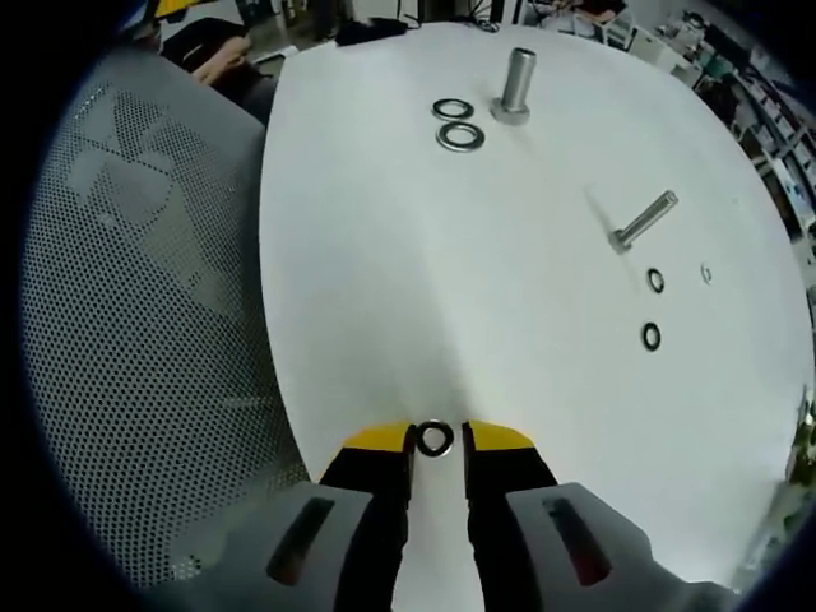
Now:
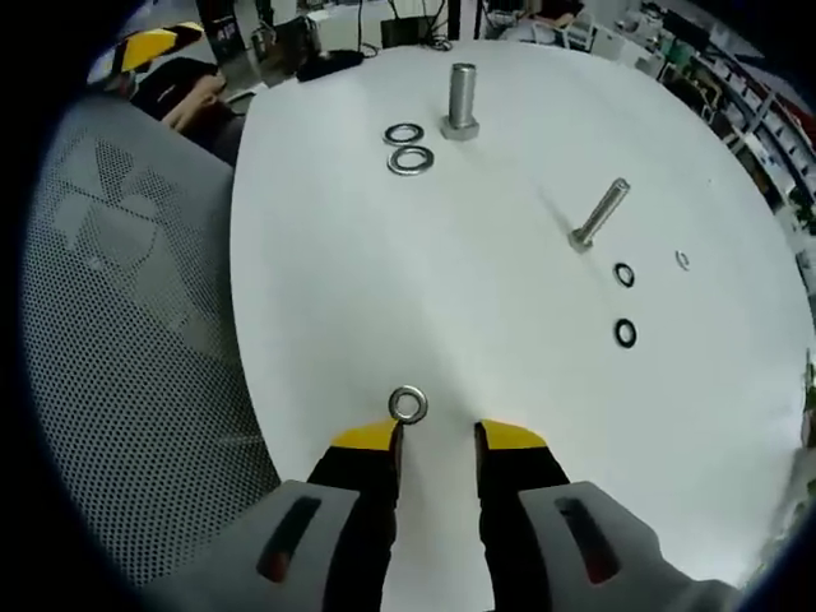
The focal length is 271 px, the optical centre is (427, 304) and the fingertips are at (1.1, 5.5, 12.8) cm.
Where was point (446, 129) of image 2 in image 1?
[497, 111]
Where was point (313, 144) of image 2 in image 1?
[355, 108]
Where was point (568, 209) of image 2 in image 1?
[611, 210]
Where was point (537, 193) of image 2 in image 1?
[582, 190]
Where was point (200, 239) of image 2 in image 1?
[218, 195]
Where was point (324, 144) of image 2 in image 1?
[368, 109]
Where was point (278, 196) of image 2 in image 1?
[315, 158]
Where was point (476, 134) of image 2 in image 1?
[526, 121]
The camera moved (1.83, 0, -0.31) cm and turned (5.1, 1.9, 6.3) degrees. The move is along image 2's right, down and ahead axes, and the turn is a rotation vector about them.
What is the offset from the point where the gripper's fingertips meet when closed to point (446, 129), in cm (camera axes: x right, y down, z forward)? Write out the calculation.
Same point in image 1: (497, 111)
Lens distortion: too large to triangulate
Depth ~ 19.4 cm
Right of the camera ~ 1.7 cm
Down from the camera ~ -14.8 cm
From the fingertips = (right, down, depth) - fingertips = (1.7, -14.8, 19.4) - (1.1, 5.5, 12.8) = (0.6, -20.3, 6.6) cm
Between the fingers? no
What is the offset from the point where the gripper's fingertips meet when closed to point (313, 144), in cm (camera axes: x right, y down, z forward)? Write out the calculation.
Same point in image 1: (355, 108)
Lens distortion: too large to triangulate
Depth ~ 20.8 cm
Right of the camera ~ -10.9 cm
Down from the camera ~ -15.2 cm
From the fingertips = (right, down, depth) - fingertips = (-10.9, -15.2, 20.8) - (1.1, 5.5, 12.8) = (-12.0, -20.7, 8.0) cm
Between the fingers? no
